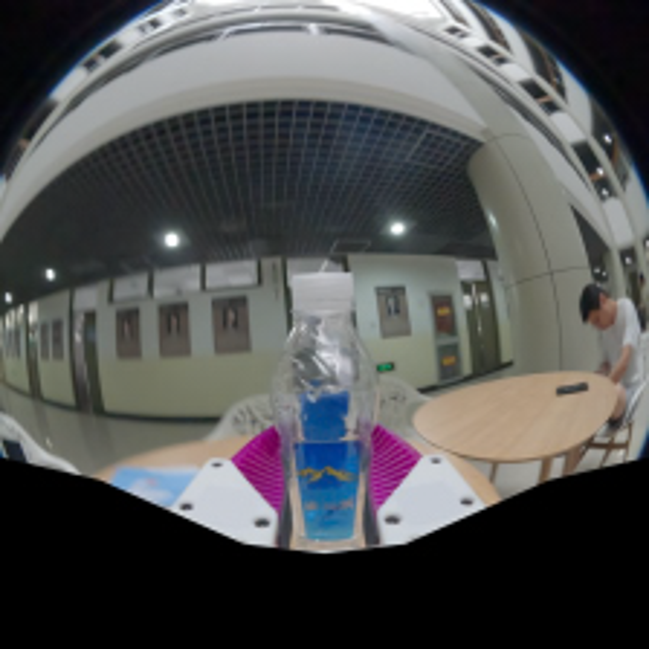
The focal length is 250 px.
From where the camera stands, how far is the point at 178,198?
1.97m

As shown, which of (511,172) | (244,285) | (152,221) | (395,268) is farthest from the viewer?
(395,268)

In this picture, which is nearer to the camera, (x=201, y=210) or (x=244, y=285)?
(x=201, y=210)

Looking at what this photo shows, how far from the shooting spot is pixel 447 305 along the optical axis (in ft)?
16.99

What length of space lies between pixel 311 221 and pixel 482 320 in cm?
481.1

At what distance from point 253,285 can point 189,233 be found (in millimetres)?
1652

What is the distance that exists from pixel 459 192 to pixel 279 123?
2280 mm

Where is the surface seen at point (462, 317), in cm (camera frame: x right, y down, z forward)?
(316.3, -14.5, 525.5)

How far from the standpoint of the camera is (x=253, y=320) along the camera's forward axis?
4205 mm

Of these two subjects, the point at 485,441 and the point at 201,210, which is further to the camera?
the point at 201,210

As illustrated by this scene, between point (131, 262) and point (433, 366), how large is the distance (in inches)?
235.19

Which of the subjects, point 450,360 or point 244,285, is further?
point 450,360

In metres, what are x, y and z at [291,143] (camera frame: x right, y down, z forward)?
(-0.267, -1.420, 1.615)

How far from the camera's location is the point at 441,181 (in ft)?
7.44

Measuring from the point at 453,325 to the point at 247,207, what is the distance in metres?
4.78

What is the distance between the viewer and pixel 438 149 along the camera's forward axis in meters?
1.72

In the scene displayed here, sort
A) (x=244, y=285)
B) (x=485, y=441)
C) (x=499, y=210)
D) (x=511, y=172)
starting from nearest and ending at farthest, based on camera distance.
(x=485, y=441) → (x=511, y=172) → (x=499, y=210) → (x=244, y=285)

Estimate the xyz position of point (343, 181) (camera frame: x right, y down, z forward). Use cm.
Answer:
(18.4, -143.2, 226.3)

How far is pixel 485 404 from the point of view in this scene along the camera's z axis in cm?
85.1

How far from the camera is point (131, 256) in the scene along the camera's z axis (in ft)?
9.40

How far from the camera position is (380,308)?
4.80 metres

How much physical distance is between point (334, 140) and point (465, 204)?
2.13 m

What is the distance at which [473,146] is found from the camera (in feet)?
5.17
